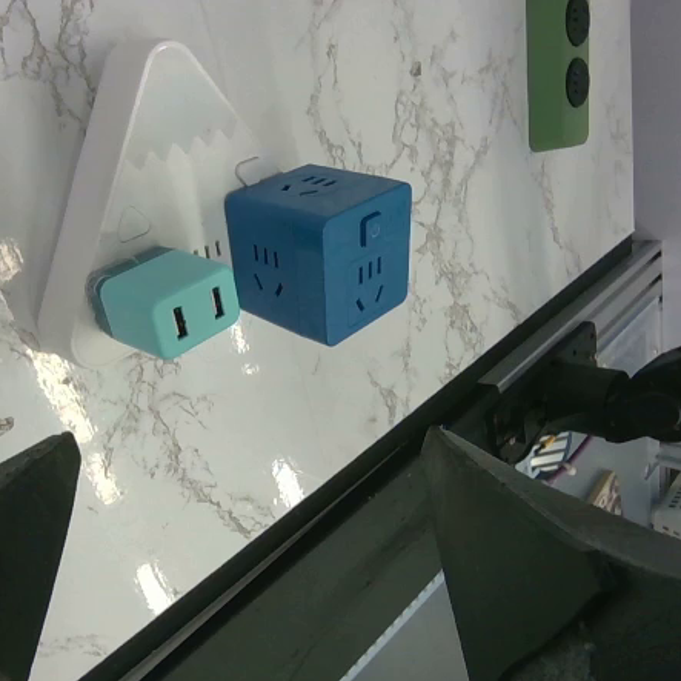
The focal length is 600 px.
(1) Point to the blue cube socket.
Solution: [317, 254]
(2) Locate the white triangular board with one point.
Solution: [131, 168]
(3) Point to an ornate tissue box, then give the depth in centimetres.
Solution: not visible
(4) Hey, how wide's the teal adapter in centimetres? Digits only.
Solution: 5.7
